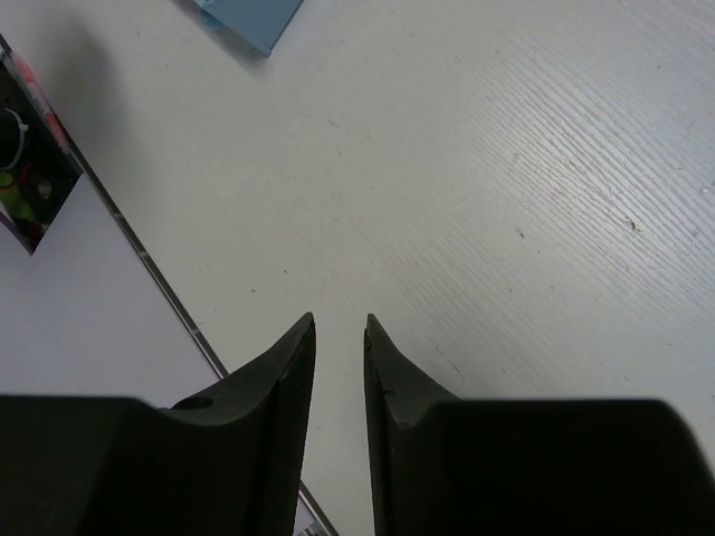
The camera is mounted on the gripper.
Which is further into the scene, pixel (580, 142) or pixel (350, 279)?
pixel (350, 279)
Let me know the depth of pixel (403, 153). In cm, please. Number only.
30.8
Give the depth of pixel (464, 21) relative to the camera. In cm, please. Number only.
29.1
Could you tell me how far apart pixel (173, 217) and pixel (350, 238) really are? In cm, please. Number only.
18.0
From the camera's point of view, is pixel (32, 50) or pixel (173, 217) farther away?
pixel (32, 50)
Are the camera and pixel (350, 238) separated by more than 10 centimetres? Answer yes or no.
yes
